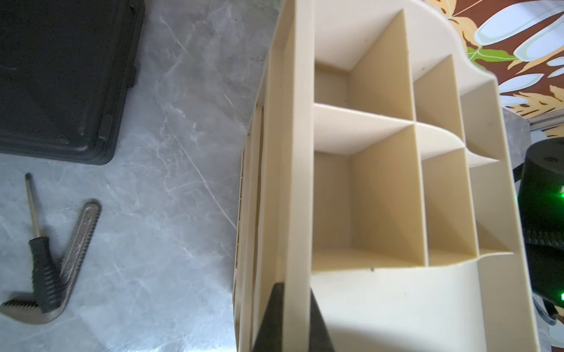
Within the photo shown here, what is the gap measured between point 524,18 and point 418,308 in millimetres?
562

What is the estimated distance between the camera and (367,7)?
125 millimetres

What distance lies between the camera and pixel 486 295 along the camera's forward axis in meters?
0.164

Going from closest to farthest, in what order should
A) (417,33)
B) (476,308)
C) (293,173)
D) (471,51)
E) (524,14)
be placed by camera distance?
1. (293,173)
2. (417,33)
3. (476,308)
4. (524,14)
5. (471,51)

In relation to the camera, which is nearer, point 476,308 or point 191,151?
point 476,308

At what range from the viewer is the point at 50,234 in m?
0.273

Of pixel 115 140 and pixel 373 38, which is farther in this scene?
pixel 115 140

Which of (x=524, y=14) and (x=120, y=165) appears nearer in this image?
(x=120, y=165)

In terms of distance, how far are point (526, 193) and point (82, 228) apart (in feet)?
1.413

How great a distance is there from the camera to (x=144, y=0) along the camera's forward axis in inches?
12.36

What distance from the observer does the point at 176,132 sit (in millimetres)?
331

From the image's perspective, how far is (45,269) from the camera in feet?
0.828

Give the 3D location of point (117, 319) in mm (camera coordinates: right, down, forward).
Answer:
(-195, 160, 282)

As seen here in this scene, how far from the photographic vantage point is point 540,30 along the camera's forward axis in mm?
414

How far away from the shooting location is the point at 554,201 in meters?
0.143

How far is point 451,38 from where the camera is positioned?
139mm

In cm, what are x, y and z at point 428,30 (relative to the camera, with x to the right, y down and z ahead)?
(9.1, -8.4, 13.5)

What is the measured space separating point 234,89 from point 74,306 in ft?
1.078

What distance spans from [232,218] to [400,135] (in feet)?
0.876

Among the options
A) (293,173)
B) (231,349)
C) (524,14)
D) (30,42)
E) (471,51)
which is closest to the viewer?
(293,173)

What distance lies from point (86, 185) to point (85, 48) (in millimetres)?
148

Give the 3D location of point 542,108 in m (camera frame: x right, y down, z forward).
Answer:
(0.755, -0.183, 0.623)

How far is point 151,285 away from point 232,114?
24.7 centimetres
